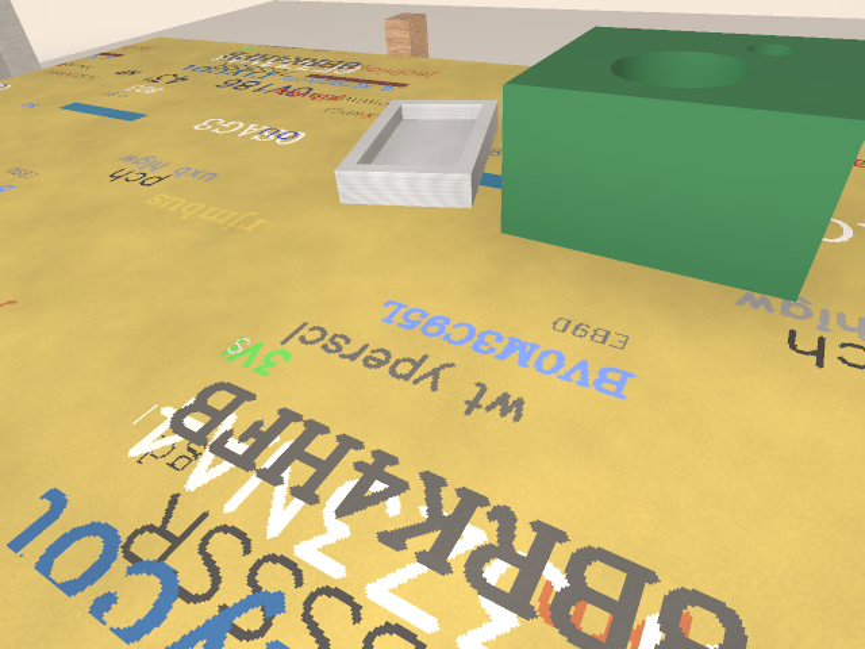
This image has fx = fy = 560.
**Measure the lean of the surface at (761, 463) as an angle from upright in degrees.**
90°

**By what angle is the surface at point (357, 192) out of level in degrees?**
90°

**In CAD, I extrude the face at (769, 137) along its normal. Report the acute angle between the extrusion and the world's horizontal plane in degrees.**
0°

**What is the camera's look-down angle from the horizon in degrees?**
38°

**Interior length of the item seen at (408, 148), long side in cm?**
8.0 centimetres

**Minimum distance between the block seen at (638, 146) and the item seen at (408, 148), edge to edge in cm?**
2.0 centimetres

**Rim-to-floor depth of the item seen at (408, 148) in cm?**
0.8 centimetres

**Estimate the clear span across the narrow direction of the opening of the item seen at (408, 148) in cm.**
4.4 centimetres

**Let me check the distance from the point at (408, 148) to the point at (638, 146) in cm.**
13.0 centimetres

